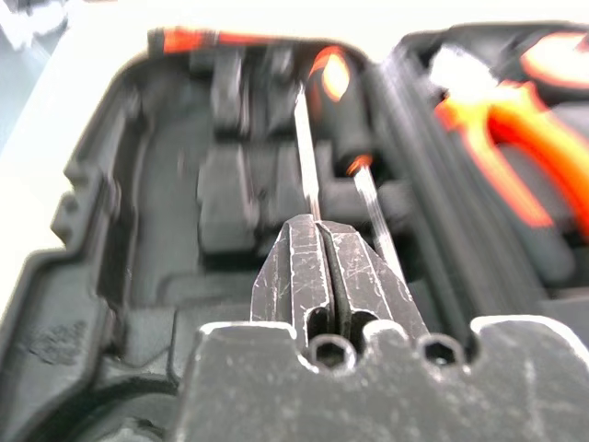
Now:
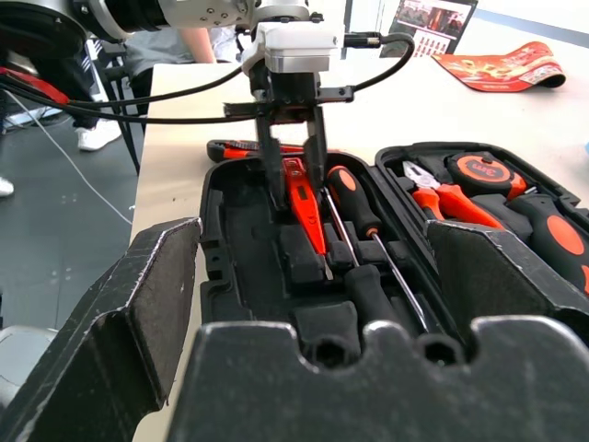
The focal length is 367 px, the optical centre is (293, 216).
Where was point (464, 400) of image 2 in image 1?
on the gripper
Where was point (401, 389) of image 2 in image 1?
on the gripper
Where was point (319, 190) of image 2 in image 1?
[288, 94]
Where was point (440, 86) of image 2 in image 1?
out of view
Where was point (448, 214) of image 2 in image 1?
[501, 137]
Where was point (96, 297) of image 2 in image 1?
on the gripper
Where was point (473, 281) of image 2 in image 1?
on the gripper
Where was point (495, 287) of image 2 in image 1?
on the gripper
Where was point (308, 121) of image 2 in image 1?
out of view
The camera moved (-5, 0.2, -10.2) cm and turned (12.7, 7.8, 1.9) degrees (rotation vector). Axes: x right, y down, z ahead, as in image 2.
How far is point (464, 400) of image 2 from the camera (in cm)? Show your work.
Same point in image 1: it moves with the camera, so can't triangulate
Depth ≈ 4.1 cm
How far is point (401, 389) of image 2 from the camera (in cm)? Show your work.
Same point in image 1: it moves with the camera, so can't triangulate
Depth ≈ 4.2 cm
